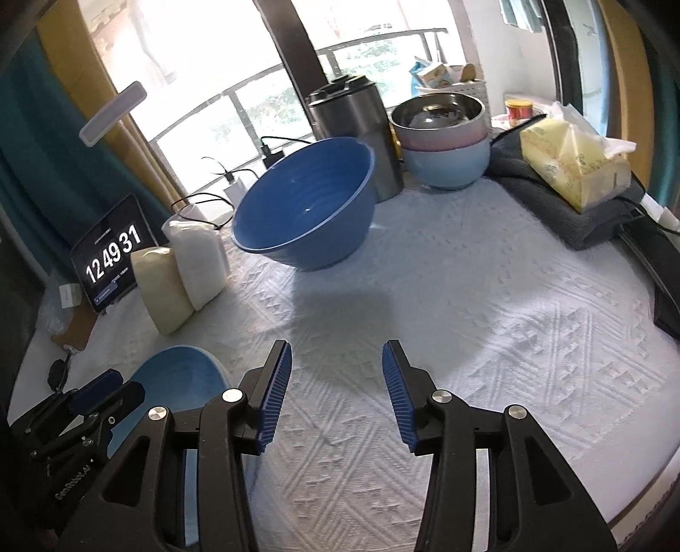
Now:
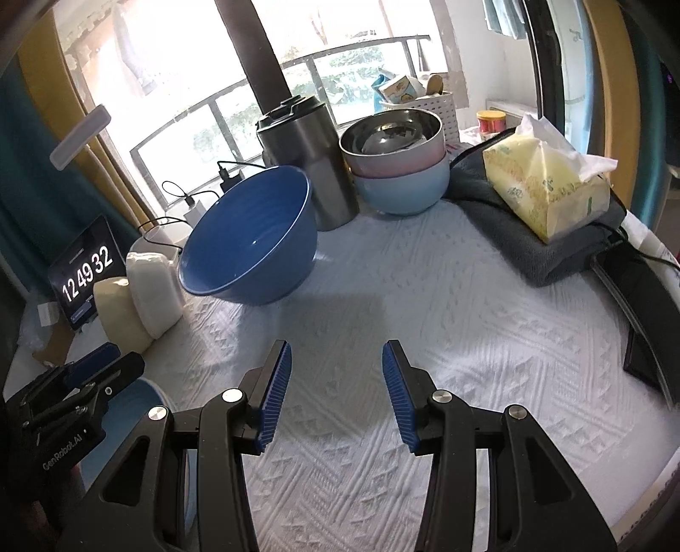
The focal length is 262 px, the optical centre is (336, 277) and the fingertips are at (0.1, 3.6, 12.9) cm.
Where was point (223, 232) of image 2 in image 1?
[276, 199]
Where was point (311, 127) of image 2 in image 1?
[364, 103]
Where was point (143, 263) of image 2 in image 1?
[189, 231]
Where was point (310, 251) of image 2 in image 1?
[372, 216]
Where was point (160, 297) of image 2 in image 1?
[205, 267]
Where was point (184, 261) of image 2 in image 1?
[236, 225]
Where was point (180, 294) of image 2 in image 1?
[226, 264]
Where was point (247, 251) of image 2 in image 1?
[300, 218]
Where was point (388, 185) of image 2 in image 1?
[437, 159]
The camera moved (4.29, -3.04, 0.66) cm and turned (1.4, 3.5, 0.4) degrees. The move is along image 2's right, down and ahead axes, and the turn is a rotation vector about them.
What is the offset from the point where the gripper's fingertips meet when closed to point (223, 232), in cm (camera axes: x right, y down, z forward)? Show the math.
Match in image 1: (276, 199)
Lens distortion: too large to triangulate
Depth: about 29.7 cm
Right of the camera: about -13.8 cm
Down from the camera: about -5.4 cm
From the fingertips = (right, down, depth) - fingertips = (-13.8, -5.4, 29.7) - (0.1, 3.6, 12.9) = (-13.9, -9.0, 16.8) cm
Is that point where the fingertips would close? no
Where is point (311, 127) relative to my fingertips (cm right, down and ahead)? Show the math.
Match in image 1: (364, 103)
Lens distortion: too large to triangulate
Depth: about 24.3 cm
Right of the camera: about -2.6 cm
Down from the camera: about -15.8 cm
From the fingertips = (right, down, depth) - fingertips = (-2.6, -15.8, 24.3) - (0.1, 3.6, 12.9) = (-2.7, -19.4, 11.4) cm
Is that point where the fingertips would close? no
